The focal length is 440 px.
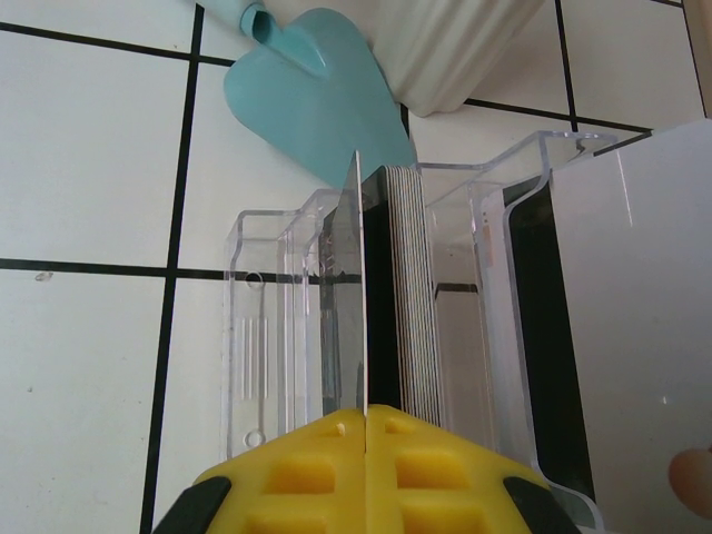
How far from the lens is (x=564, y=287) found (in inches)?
4.24

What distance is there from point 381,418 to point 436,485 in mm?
16

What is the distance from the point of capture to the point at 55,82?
17.9 centimetres

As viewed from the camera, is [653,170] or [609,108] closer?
[653,170]

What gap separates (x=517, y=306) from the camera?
116mm

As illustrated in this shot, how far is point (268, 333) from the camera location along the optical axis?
0.18 meters

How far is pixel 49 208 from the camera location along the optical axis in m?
0.17

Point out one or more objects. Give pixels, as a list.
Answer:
- clear box (261,334)

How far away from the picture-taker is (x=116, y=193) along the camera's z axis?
17.5 cm

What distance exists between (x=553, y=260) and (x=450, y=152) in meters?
0.12

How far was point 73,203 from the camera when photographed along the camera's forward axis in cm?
17.0

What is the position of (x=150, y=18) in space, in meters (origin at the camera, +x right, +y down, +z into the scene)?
(-0.092, -0.114, 0.196)

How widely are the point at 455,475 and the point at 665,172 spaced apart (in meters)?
0.08

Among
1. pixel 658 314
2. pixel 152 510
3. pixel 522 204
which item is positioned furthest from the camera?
pixel 152 510

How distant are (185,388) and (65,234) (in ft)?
0.25

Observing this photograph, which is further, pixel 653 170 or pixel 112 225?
pixel 112 225

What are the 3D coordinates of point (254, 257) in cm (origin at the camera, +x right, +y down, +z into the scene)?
(-4.2, -0.6, 18.2)

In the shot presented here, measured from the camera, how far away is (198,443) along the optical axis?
16.1 cm
